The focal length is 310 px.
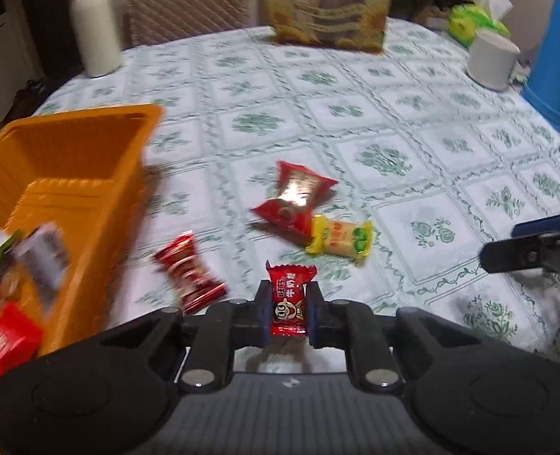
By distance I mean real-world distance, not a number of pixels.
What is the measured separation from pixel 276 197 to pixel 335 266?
0.064m

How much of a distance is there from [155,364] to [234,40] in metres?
0.542

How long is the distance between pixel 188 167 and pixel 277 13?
0.319 meters

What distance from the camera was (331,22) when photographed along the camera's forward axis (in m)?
0.407

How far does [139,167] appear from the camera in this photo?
0.756ft

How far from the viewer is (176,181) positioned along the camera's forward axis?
10.41 inches

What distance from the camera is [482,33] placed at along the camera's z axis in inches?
14.28

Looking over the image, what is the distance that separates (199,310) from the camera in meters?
0.191

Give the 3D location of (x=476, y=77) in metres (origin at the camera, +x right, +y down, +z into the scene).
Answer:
(0.321, -0.242, 0.398)

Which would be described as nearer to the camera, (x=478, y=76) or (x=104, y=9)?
(x=104, y=9)

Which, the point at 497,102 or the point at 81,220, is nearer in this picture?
the point at 81,220

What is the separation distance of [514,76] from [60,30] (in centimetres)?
317.0

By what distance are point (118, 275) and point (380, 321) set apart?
191 mm

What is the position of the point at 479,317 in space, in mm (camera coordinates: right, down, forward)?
(142, 66, 185)

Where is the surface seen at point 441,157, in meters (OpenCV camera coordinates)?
(0.165, -0.070, 0.285)

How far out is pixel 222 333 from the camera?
0.082 metres

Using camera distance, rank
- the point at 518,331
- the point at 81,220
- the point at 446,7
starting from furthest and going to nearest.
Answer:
1. the point at 446,7
2. the point at 81,220
3. the point at 518,331

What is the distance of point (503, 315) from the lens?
0.183 m

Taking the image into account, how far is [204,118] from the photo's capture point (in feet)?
1.063

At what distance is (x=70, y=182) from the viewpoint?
0.265 m

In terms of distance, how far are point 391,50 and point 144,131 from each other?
17.64 inches

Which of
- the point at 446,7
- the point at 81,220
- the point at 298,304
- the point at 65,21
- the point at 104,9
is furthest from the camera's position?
the point at 65,21
